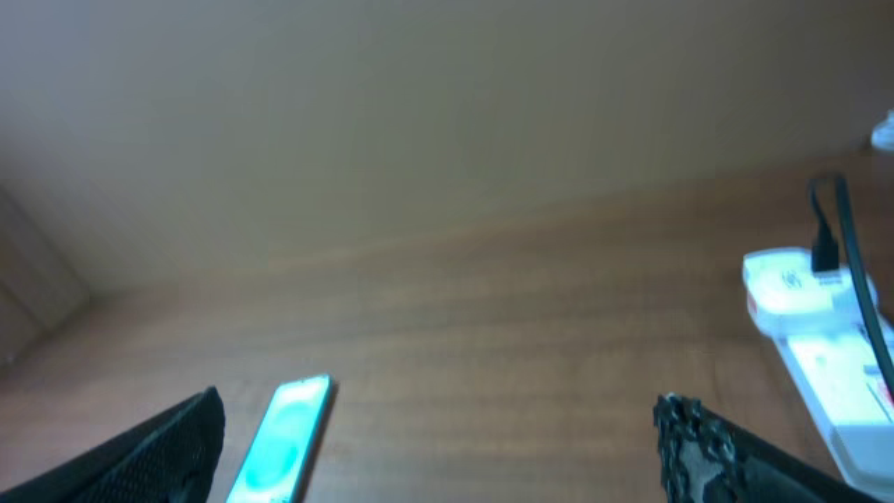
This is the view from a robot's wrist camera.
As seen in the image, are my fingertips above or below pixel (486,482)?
above
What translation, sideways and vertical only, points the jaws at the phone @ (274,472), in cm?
left 14.6; down 26.5
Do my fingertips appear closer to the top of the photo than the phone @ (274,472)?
yes
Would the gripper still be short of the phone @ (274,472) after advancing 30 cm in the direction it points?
no
